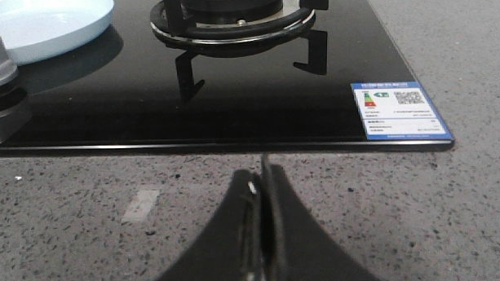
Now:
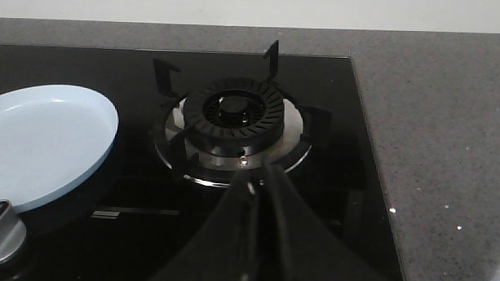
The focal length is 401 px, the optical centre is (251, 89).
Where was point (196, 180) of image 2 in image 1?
[194, 40]
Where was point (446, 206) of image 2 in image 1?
[457, 43]
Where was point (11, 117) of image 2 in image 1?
[9, 18]
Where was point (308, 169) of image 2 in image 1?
[309, 29]
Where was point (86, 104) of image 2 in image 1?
[83, 4]
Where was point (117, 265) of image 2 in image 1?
[111, 91]
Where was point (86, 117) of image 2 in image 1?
[83, 12]
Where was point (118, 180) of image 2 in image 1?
[115, 46]
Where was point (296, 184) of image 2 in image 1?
[297, 37]
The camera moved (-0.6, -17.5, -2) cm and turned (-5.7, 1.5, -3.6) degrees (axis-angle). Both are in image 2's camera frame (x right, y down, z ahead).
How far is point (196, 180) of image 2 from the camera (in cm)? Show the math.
Same point in image 1: (194, 40)
Lens distortion: small
With the camera's turn undone = (194, 40) rotated by (5.7, -1.5, 3.6) degrees = (187, -5)
Parallax in y = -5 - 180 = -185 px
Pixels from centre = -5 - 89 = -94 px
Depth = (focal length * move down - pixels from centre * move ahead) / parallax = (401 * (-17.5) - (-94) * (-2)) / (-185) = (-7017.5 - 188) / (-185) = -7205.5 / (-185) = 38.9 cm
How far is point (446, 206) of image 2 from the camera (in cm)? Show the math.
Same point in image 1: (457, 43)
Lens distortion: small
With the camera's turn undone = (457, 43) rotated by (5.7, -1.5, 3.6) degrees = (451, 16)
Parallax in y = 16 - 206 = -190 px
Pixels from centre = 16 - 89 = -73 px
Depth = (focal length * move down - pixels from centre * move ahead) / parallax = (401 * (-17.5) - (-73) * (-2)) / (-190) = (-7017.5 - 146) / (-190) = -7163.5 / (-190) = 37.7 cm
